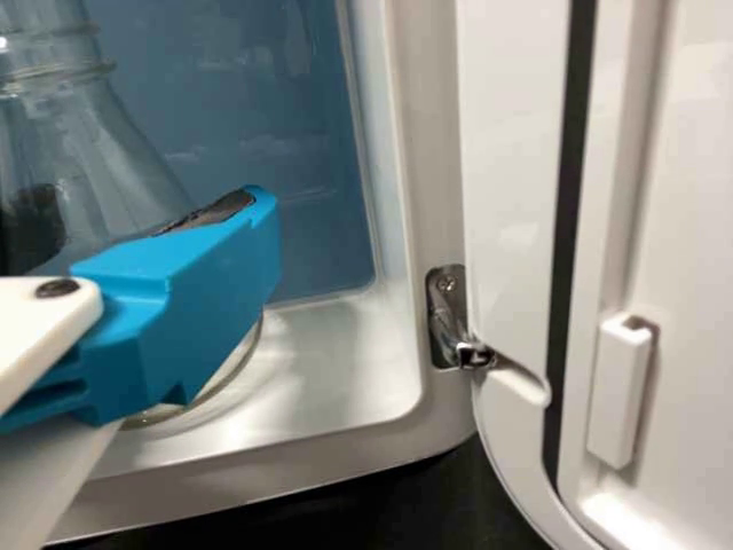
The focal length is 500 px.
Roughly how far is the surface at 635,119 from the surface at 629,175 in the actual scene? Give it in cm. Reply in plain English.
The distance separating the surface at 635,119 and the surface at 629,175 is roughly 0.8 cm.

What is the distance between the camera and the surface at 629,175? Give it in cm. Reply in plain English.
In this image, the depth of the surface at 629,175 is roughly 7.8 cm.

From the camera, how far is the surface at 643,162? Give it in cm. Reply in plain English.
The surface at 643,162 lies at roughly 7.7 cm from the camera.

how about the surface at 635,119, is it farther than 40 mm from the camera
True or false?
True.

